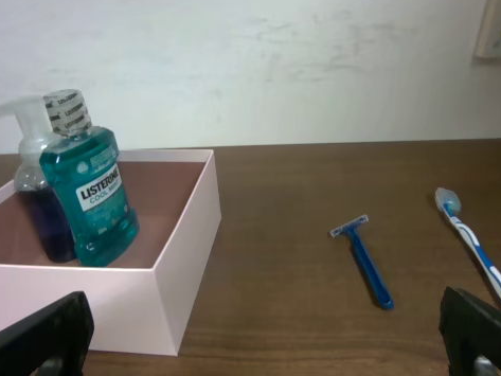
How far in front of the end effector tip, along its axis, is the teal mouthwash bottle? In inches, please. -> 8.2 inches
Sideways, where's the teal mouthwash bottle compared to the fingertips? In inches, please. -> 6.2 inches to the left
